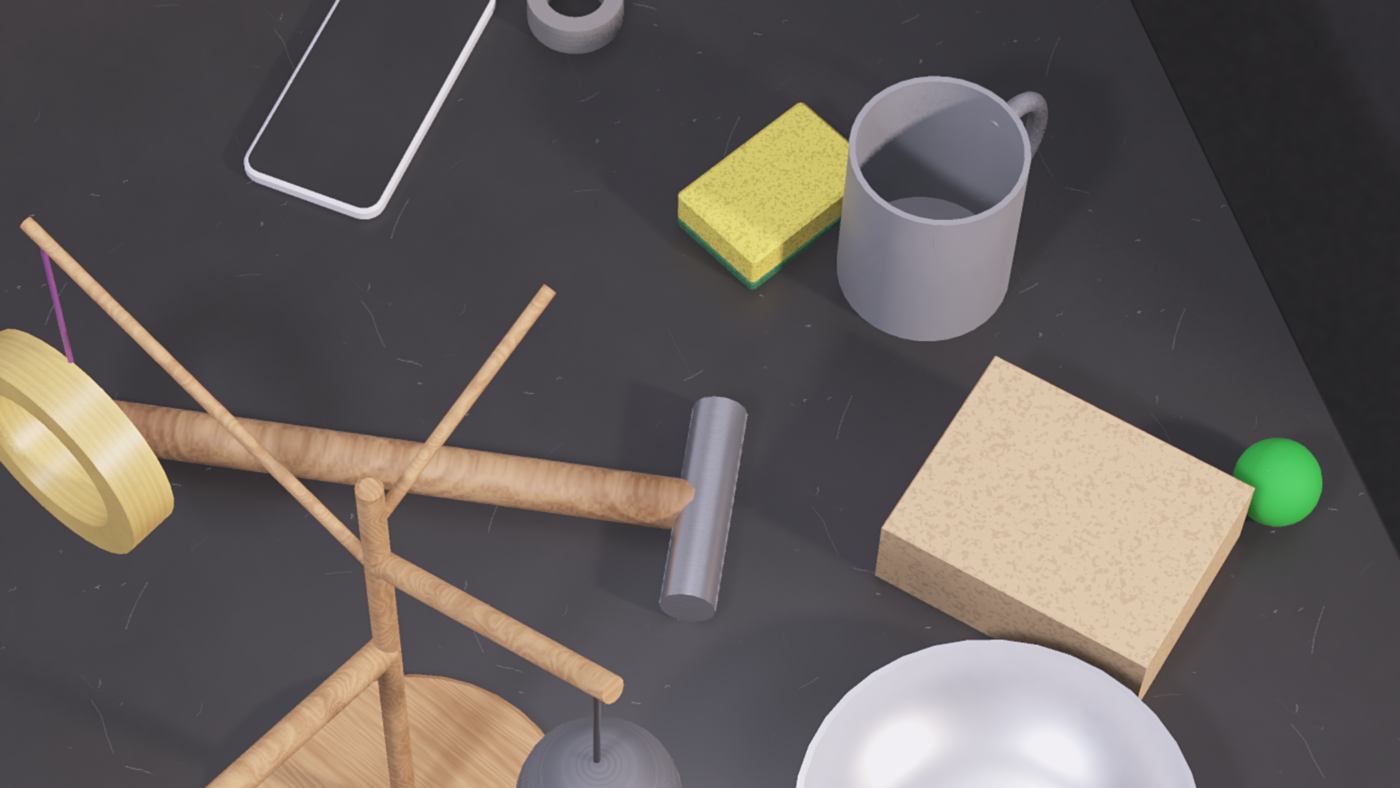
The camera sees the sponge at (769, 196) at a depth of 1.76 m.
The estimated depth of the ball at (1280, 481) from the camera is 1.67 m.
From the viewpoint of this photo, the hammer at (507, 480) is 1.67 m away.
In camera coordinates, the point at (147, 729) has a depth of 1.63 m.
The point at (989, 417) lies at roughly 1.67 m from the camera.
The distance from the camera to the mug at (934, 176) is 1.77 m.
